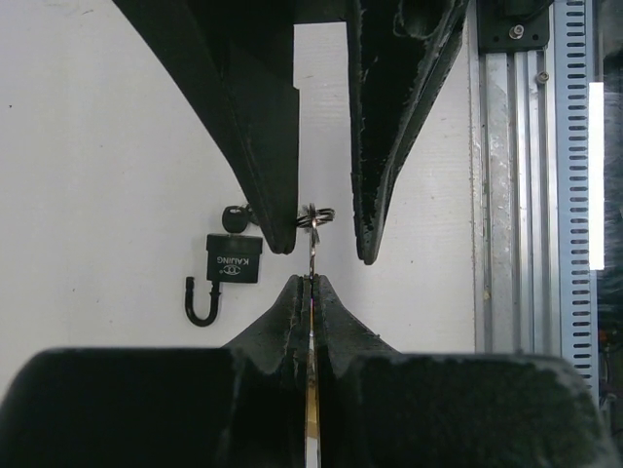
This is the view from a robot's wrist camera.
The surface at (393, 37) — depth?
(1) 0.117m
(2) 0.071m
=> (2) 0.071m
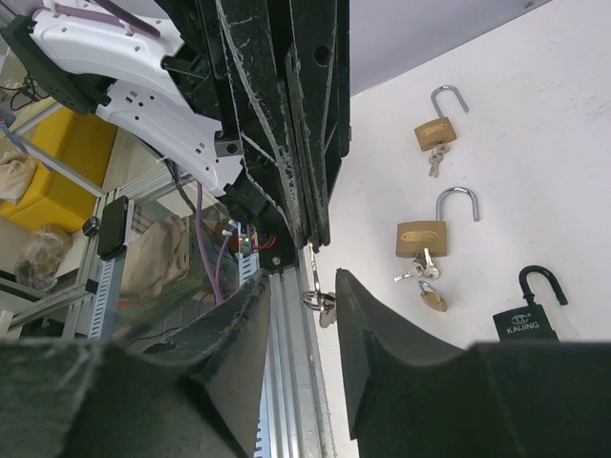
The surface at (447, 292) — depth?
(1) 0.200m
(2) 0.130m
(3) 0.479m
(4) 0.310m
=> (3) 0.479m
